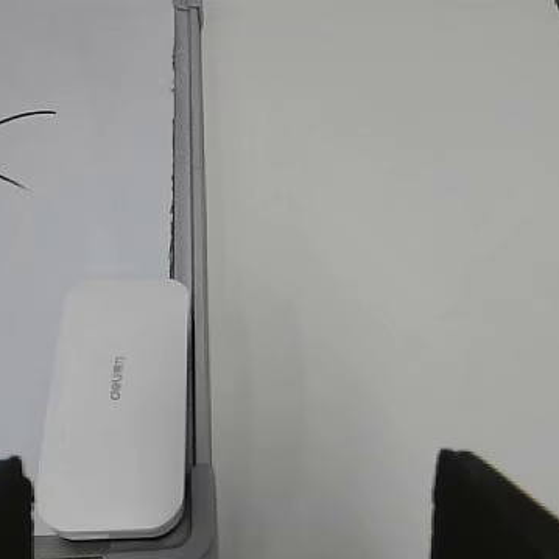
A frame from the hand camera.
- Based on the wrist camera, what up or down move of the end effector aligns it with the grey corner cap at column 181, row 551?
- Down: 5.2 in.
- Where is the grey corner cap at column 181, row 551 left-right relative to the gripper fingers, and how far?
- Left: 0.7 in.
